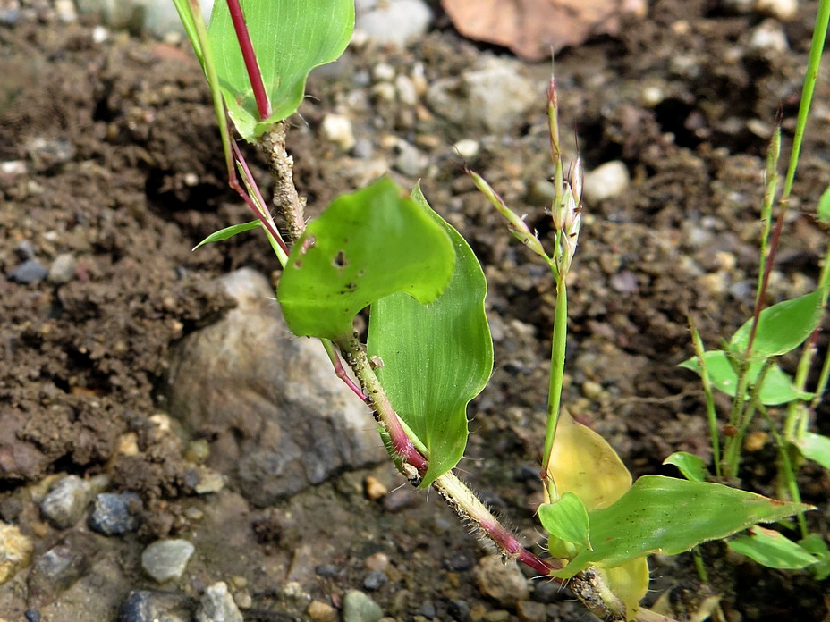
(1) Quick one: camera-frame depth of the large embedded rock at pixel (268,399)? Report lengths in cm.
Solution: 23 cm
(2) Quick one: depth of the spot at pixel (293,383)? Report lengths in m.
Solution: 0.23 m
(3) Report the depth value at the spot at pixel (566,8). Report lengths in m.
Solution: 0.31 m
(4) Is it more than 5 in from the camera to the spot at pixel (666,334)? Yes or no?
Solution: yes
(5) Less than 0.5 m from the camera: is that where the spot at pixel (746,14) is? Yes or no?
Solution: yes
